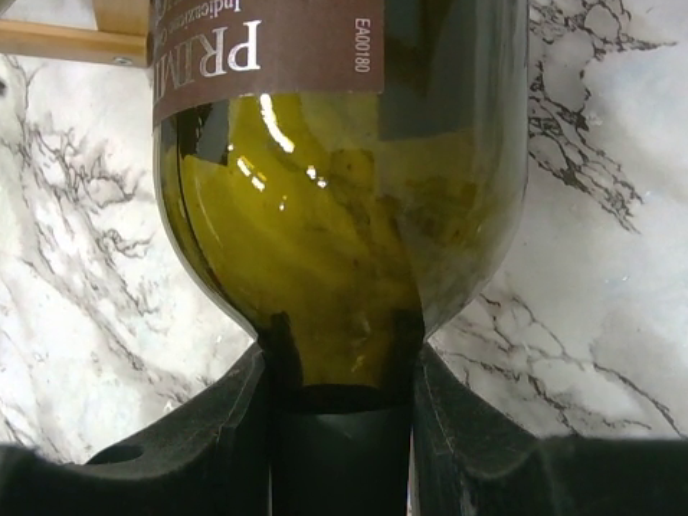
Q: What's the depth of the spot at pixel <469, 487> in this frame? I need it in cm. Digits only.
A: 6.0
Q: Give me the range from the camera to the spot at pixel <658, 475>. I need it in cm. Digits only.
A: 3.1
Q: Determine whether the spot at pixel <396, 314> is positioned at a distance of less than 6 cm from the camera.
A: no
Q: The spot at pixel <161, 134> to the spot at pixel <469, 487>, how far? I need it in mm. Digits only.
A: 87
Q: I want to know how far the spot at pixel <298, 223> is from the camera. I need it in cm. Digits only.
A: 10.1
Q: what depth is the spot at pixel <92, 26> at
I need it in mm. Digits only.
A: 284
